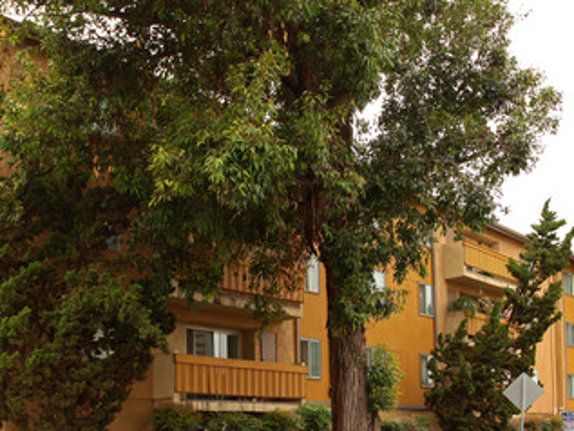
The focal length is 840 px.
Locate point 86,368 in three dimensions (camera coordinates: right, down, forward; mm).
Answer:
(-3658, 2785, 15142)

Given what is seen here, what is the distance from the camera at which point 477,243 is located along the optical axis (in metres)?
33.6

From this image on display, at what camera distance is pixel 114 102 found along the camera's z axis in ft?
49.8

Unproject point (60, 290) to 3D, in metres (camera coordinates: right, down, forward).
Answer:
(-4.29, 1.43, 15.83)

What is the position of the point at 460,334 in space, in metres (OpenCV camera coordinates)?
(5.60, 3.83, 27.17)

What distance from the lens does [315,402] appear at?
21.7 m

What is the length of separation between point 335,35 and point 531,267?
17800 millimetres

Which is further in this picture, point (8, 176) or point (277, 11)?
point (8, 176)

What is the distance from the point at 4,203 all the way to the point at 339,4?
6.98 metres

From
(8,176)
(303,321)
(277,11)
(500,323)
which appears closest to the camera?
(277,11)

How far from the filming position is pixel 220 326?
67.6ft

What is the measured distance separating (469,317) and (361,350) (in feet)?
44.9

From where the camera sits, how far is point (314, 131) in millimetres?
13358

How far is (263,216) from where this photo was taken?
47.7 feet

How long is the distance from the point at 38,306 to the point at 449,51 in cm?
933

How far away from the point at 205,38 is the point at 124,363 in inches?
244

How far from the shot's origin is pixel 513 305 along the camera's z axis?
94.3 feet

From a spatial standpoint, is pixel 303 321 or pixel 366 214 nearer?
pixel 366 214

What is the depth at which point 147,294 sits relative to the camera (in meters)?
16.3

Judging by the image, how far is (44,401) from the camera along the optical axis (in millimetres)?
14899

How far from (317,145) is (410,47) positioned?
377cm

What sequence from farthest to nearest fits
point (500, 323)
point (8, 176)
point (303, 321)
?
point (500, 323)
point (303, 321)
point (8, 176)

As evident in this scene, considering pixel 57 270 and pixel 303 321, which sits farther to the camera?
pixel 303 321
